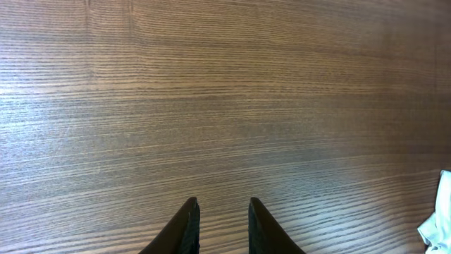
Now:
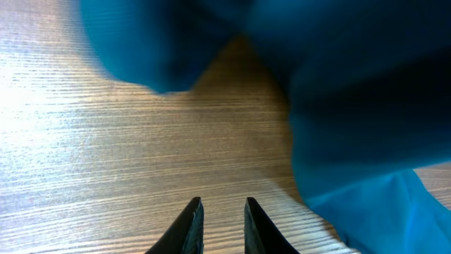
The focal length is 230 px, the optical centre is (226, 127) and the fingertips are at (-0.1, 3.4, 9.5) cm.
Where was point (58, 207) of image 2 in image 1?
[39, 201]
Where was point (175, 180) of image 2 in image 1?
[161, 171]
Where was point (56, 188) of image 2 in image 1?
[35, 182]
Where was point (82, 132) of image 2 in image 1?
[61, 124]
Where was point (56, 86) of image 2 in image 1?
[30, 75]
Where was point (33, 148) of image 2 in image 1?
[8, 141]
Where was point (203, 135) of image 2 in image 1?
[189, 124]
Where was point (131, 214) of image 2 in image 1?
[116, 206]
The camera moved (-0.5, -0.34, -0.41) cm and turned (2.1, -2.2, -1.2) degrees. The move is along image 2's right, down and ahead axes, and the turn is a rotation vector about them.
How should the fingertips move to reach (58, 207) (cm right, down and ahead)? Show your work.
In image 1: (39, 201)
Lens distortion: small
With the camera's turn undone = (39, 201) rotated by (-2.1, 2.2, 1.2) degrees = (50, 204)
Disparity in x = 50 - 58 = -8 px, too small to triangulate
Depth ≈ 19.9 cm
Right of the camera ≈ -14.7 cm
Down from the camera ≈ 7.0 cm
Offset = (right, down, depth) - fingertips = (-14.7, 7.0, 19.9) - (-0.1, 3.4, 9.5) = (-14.6, 3.6, 10.4) cm
Between the fingers? no
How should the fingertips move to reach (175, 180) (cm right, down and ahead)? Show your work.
In image 1: (161, 171)
Lens distortion: small
With the camera's turn undone = (161, 171) rotated by (-2.1, 2.2, 1.2) degrees = (169, 178)
Disparity in x = 169 - 175 = -6 px, too small to triangulate
Depth ≈ 22.8 cm
Right of the camera = (x - centre x) · depth / focal length = (175 - 226) · 22.8 / 230 = -5.1 cm
Down from the camera = (y - centre y) · depth / focal length = (180 - 127) · 22.8 / 230 = 5.3 cm
Offset = (right, down, depth) - fingertips = (-5.1, 5.3, 22.8) - (-0.1, 3.4, 9.5) = (-5.0, 1.9, 13.3) cm
Between the fingers? no
